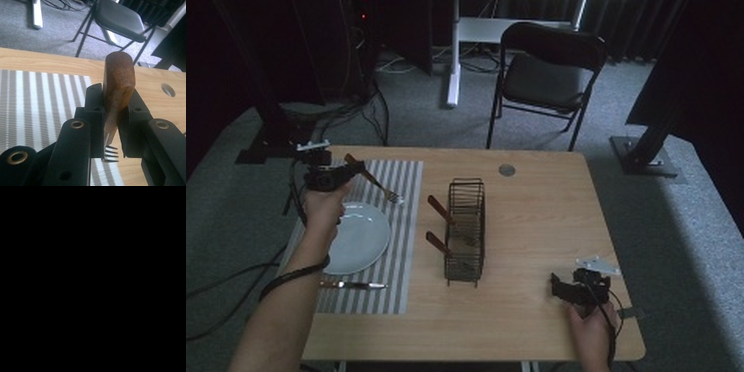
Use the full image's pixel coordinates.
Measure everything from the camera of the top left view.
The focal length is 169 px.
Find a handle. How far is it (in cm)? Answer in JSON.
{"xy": [117, 83], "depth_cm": 7.5}
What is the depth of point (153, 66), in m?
1.735
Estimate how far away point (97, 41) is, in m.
1.626
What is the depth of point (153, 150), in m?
0.065
